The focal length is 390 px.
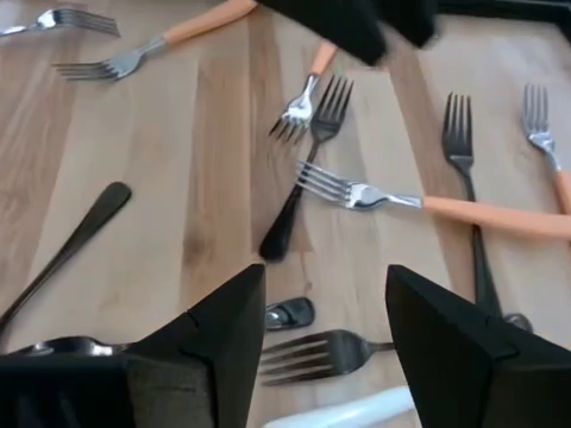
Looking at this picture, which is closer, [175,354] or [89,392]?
[89,392]

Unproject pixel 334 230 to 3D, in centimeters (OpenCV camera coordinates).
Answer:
(3.4, 1.1, 26.7)

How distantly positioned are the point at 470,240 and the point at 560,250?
71mm

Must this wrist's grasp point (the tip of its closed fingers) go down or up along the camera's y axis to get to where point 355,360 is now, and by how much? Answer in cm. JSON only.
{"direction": "down", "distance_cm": 6.5}

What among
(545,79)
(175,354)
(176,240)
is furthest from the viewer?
(545,79)

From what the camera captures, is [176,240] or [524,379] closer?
[524,379]

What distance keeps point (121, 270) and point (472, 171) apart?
0.271 m

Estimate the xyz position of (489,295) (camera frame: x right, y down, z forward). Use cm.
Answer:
(13.5, 5.4, 25.3)

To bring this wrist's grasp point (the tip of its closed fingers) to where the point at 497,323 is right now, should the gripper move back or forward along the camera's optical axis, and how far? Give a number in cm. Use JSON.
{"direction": "back", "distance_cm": 3.9}

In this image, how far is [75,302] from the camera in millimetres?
222

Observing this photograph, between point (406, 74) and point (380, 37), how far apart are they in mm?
253

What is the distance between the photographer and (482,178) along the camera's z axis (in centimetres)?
30.7

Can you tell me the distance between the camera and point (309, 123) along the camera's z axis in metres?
0.315

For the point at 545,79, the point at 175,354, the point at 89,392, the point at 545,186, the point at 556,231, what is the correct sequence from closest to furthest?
the point at 89,392
the point at 175,354
the point at 556,231
the point at 545,186
the point at 545,79

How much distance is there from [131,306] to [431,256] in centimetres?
19.6

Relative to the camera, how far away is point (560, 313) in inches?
9.98

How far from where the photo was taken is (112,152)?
27.9cm

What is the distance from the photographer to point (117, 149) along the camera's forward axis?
0.281 meters

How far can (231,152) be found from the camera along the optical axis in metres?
0.291

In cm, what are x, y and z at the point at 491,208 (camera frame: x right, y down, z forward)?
(14.8, -0.4, 27.4)

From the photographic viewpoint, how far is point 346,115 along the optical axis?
32.6 centimetres

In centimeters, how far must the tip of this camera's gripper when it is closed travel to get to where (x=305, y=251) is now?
14.7

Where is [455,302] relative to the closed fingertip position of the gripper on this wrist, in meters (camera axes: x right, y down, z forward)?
(0.023, -0.001, -0.029)

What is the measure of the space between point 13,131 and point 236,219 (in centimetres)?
17.5

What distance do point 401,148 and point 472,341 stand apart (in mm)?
269

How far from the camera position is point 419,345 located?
0.083m

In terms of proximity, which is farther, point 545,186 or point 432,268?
point 545,186
